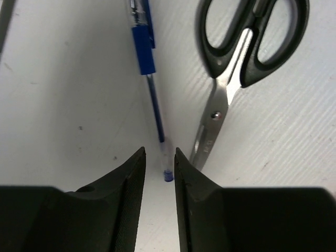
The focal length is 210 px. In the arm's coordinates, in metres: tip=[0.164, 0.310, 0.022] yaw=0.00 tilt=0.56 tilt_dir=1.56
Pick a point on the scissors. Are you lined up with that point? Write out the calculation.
Scissors: at (246, 47)
Where the gripper would land: (159, 146)
Gap right in the picture: about 0.056 m
Gap up in the picture: about 0.071 m
Picture right, in the arm's axes = (cos(yaw), sin(yaw)) = (cos(0.00), sin(0.00)) = (1.000, 0.000)
Picture up, in the arm's axes = (-sin(yaw), cos(yaw)) = (0.000, 1.000)
Move = gap right * picture right + gap up * picture up = 0.056 * (1.000, 0.000) + 0.071 * (0.000, 1.000) = (0.056, 0.071) m
New position = tip + move = (0.164, 0.310) + (0.056, 0.071) = (0.220, 0.381) m
Length of the move = sqrt(0.056^2 + 0.071^2) = 0.090 m
Lined up (within 0.02 m)? 0.090 >= 0.02, so no
